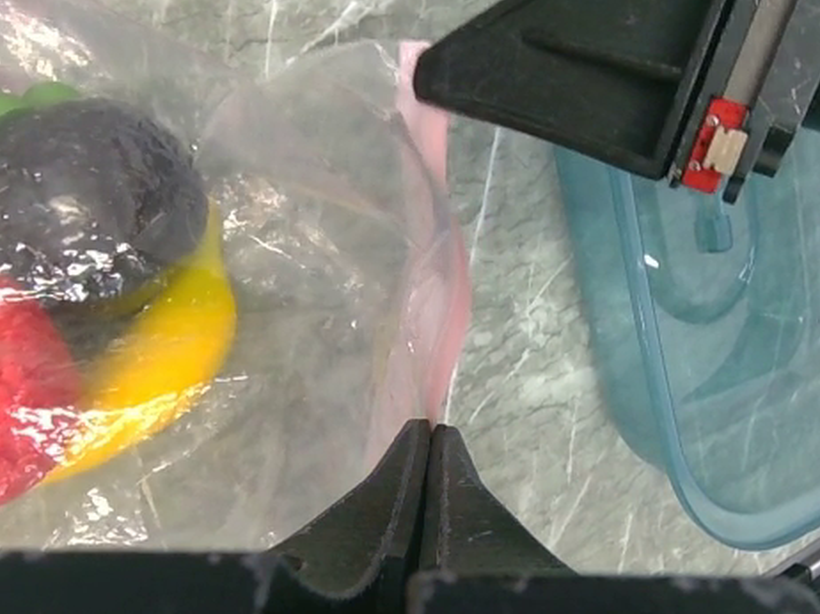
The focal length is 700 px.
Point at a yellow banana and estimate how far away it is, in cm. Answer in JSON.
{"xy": [155, 371], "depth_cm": 20.6}
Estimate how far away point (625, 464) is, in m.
0.378
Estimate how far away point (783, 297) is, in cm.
42.9
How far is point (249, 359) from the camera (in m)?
0.268
